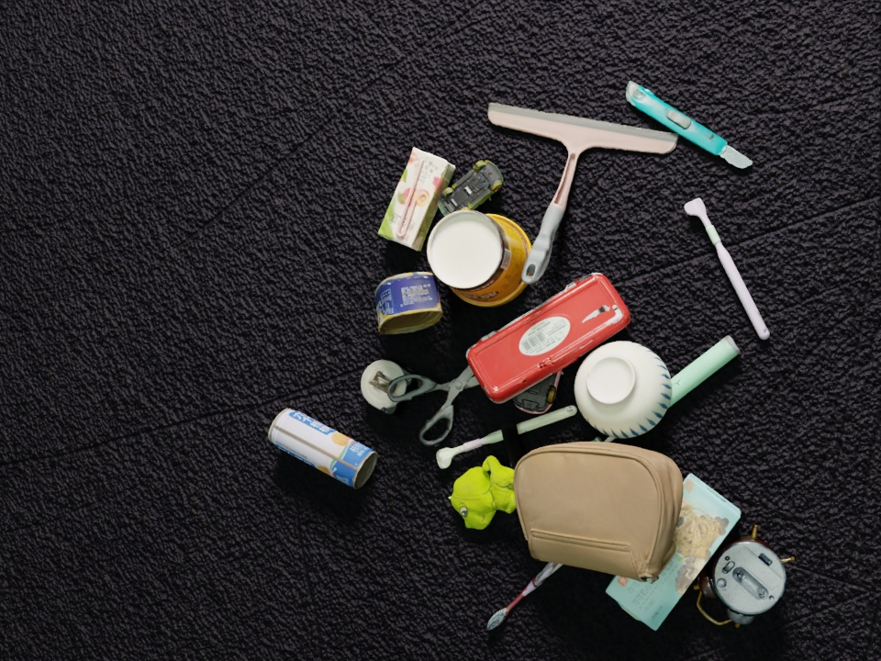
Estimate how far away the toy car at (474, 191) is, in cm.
107.5
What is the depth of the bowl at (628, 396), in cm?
99.6
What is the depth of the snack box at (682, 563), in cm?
99.6
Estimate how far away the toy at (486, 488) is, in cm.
104.7
